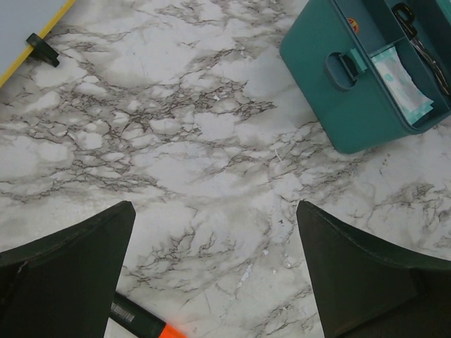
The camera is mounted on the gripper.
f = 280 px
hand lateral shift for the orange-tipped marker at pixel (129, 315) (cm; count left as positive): +10.2
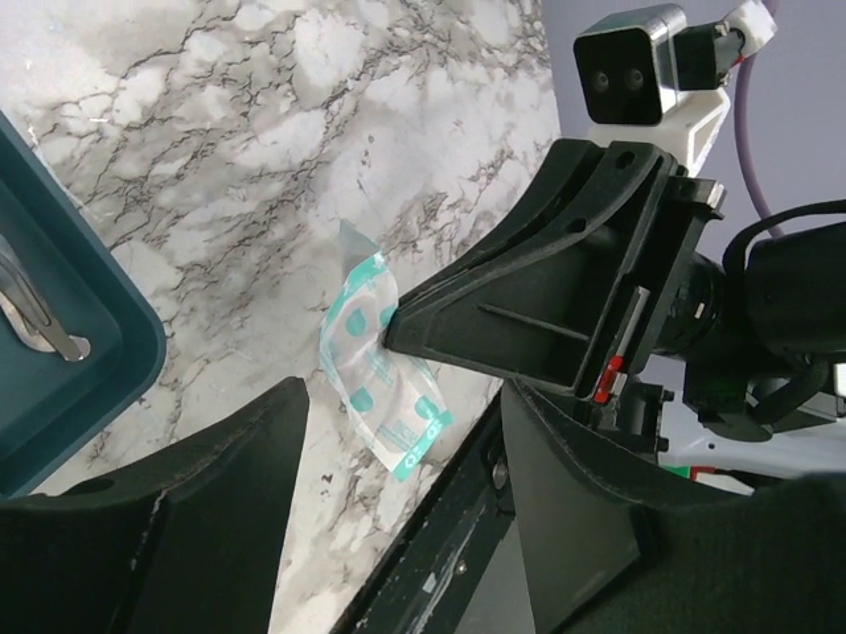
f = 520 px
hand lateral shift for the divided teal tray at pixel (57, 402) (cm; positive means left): +14.2
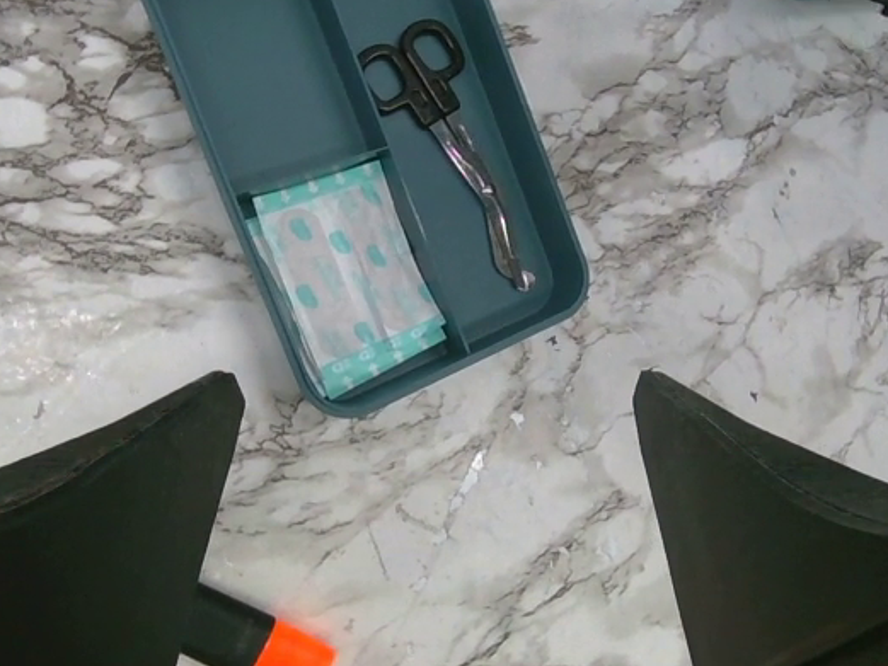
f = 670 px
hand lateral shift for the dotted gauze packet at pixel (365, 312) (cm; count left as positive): +4.1
